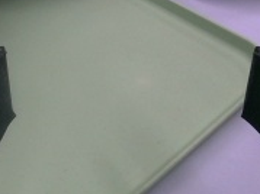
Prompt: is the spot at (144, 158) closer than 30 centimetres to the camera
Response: Yes.

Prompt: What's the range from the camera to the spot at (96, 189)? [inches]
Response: Around 7.5 inches.

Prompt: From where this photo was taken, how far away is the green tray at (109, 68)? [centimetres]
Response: Around 25.4 centimetres.

